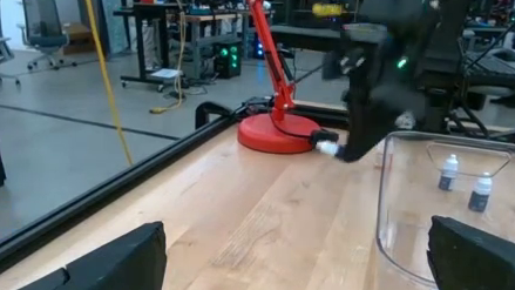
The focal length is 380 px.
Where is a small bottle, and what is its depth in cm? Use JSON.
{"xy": [483, 187], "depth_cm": 45.5}
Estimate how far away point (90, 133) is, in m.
2.963
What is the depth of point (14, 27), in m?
4.930
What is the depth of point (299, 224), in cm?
42.5
